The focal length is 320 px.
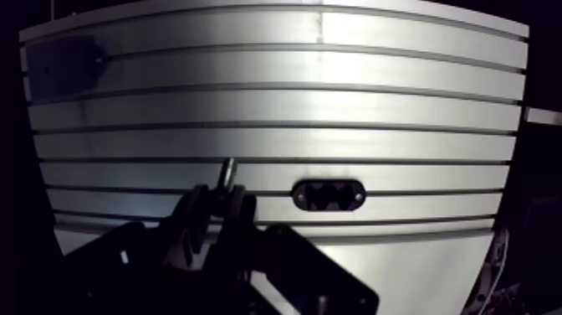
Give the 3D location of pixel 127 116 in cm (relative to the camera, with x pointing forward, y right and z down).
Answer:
(41.2, -21.1, -6.9)

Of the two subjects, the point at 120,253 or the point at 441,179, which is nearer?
the point at 120,253

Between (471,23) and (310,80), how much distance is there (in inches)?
9.65

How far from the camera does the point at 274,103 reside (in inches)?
15.85

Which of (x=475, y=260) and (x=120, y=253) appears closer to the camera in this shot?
(x=120, y=253)

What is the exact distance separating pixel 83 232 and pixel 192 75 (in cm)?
33.5

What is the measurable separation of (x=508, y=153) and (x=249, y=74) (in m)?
0.42

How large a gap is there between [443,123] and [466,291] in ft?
1.15

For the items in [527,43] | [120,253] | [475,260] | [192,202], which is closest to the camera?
[120,253]

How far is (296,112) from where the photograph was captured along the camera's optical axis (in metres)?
0.41

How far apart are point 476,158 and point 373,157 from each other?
0.566ft

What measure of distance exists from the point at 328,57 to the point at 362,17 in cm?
6.9

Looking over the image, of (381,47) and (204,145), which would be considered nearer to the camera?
(381,47)

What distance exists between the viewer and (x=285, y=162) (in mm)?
435

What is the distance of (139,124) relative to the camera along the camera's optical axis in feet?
1.38

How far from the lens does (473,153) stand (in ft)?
1.38

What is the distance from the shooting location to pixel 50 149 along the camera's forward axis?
1.421 feet

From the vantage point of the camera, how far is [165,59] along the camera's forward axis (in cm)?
38.3

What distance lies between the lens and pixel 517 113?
1.285 feet

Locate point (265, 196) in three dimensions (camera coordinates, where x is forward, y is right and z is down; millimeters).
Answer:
(454, -17, 43)

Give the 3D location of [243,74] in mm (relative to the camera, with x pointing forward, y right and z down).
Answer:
(390, -42, -114)

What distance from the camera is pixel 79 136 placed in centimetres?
42.4

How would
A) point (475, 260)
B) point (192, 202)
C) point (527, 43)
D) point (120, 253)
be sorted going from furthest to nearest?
1. point (475, 260)
2. point (527, 43)
3. point (192, 202)
4. point (120, 253)
